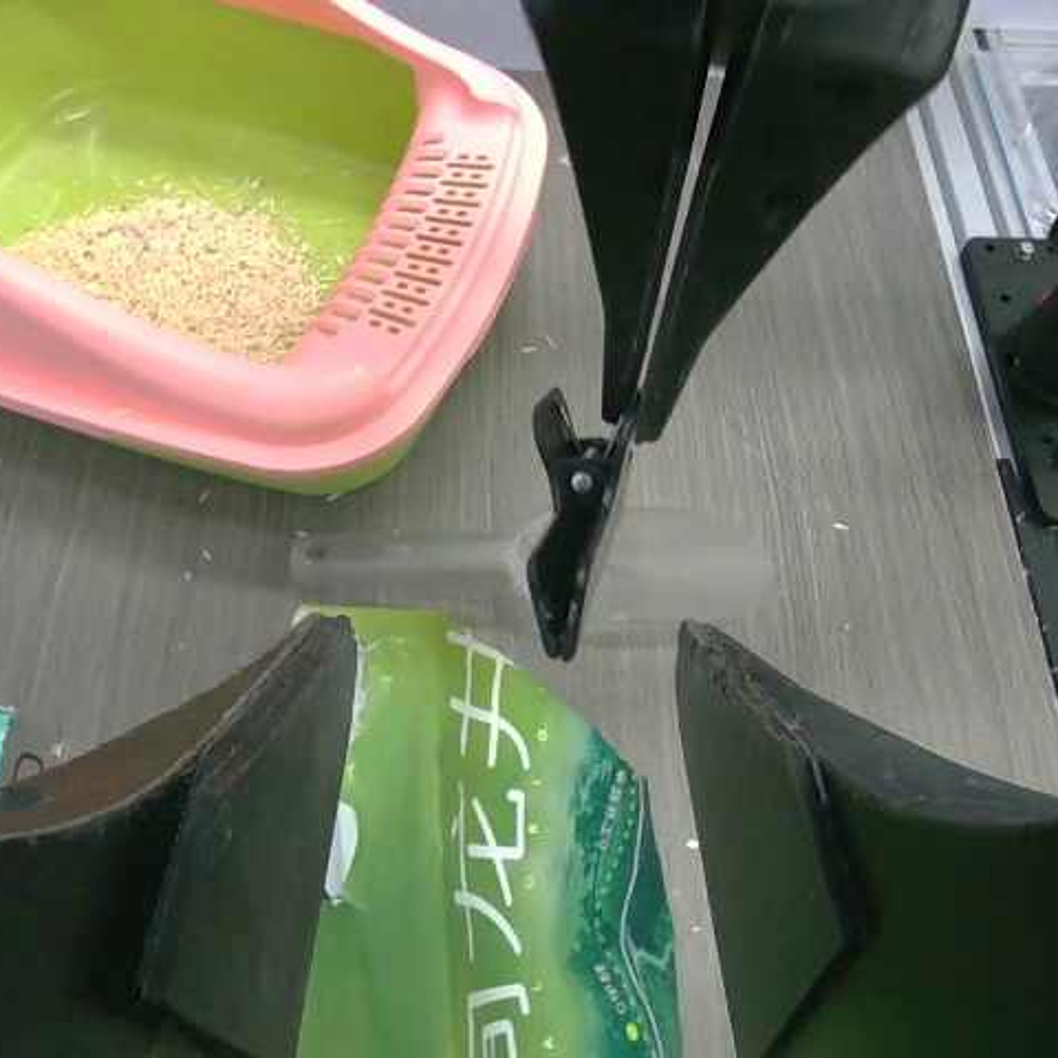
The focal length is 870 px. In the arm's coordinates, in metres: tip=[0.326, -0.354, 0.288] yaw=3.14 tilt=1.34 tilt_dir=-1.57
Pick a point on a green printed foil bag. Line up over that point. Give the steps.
Green printed foil bag: pixel (499, 926)
Where the gripper would land: (516, 767)
Offset right in the picture ≈ -0.005 m
Offset up in the picture ≈ -0.041 m
Picture right, in the arm's axes = (cos(yaw), sin(yaw)) = (cos(3.14), sin(3.14)) = (-1.000, 0.002)
Picture up, in the arm's axes = (-sin(yaw), cos(yaw)) = (-0.002, -1.000)
Move = offset right × picture right + offset up × picture up = -0.005 × (-1.000, 0.002) + (-0.041) × (-0.002, -1.000) = (0.005, 0.041) m
Target = tip + move = (0.326, -0.354) + (0.005, 0.041) = (0.331, -0.313) m
Distance to move = √(0.005² + 0.041²) = 0.041 m
Lined up before the move (within 0.02 m)? 0.041 ≥ 0.02, so no
